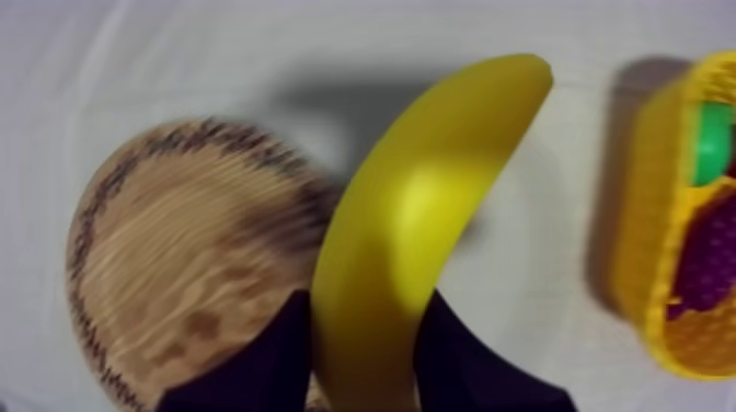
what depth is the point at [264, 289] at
32.1cm
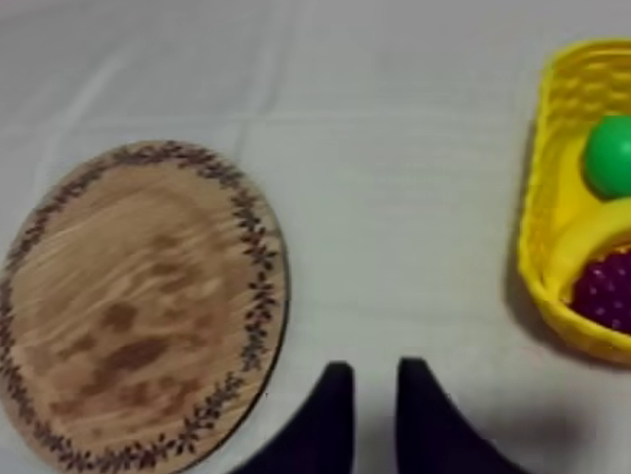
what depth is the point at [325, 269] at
43.2cm
